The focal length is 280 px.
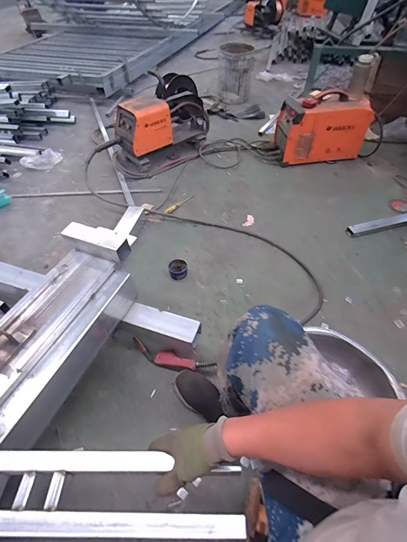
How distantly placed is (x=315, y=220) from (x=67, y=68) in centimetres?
213.2

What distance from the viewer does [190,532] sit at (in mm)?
422

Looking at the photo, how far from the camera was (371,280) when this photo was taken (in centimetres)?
114.9

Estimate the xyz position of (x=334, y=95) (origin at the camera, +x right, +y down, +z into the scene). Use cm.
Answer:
(66.3, -89.3, 144.0)

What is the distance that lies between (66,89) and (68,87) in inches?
2.65

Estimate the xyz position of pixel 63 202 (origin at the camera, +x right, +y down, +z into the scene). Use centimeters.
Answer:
(-73.2, -36.1, 148.6)

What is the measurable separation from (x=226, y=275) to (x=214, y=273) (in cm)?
5.0

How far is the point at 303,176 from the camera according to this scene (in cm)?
159.3

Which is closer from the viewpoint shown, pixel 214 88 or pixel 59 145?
pixel 59 145

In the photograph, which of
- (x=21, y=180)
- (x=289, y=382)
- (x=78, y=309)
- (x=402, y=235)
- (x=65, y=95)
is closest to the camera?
(x=289, y=382)

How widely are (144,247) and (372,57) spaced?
1360 millimetres

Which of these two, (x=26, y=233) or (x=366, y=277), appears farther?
(x=26, y=233)

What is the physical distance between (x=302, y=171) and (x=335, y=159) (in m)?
0.20

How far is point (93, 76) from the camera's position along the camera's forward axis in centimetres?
192.7

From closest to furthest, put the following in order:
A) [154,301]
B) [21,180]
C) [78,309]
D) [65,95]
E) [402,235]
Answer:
[78,309] < [154,301] < [402,235] < [21,180] < [65,95]

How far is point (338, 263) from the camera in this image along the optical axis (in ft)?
3.93

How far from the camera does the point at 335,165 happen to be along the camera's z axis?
161.1cm

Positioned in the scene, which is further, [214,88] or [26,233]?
[214,88]

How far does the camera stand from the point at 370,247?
4.105 feet

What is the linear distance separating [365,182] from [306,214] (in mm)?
425

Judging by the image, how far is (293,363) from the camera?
0.48 m

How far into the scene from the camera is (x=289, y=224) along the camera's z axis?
4.514 feet

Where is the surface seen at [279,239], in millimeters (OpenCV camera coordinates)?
(350, -147, 1304)
